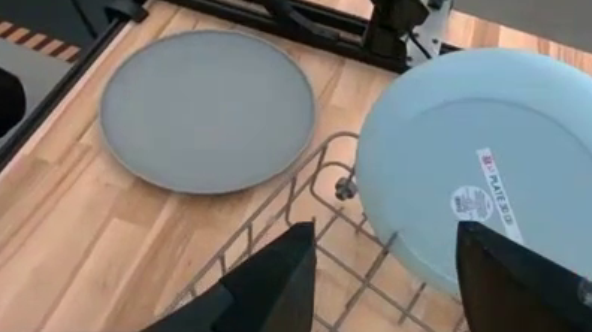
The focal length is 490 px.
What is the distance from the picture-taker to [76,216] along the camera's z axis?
0.554m

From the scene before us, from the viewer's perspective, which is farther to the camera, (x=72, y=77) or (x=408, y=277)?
(x=72, y=77)

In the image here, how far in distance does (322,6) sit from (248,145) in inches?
10.98

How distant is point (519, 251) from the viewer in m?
0.085

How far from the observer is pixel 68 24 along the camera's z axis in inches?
71.58

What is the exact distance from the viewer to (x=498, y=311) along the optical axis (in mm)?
81

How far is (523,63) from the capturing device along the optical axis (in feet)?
1.201

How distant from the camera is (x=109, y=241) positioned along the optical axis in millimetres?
541

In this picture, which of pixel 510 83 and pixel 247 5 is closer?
pixel 510 83

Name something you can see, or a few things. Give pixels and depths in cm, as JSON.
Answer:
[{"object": "pale blue plate", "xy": [504, 171], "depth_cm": 37.6}]

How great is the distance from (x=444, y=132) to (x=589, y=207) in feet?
0.414

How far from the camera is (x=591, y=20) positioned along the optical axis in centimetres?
215.6

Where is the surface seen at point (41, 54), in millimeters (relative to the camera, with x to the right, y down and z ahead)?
(-869, -384, 1730)

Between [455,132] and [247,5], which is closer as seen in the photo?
[455,132]

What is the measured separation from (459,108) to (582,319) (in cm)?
34.5

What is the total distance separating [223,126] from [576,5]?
89.43 inches

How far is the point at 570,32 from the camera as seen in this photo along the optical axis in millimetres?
2090

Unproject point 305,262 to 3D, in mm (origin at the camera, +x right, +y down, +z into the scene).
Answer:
(2, 17, 88)
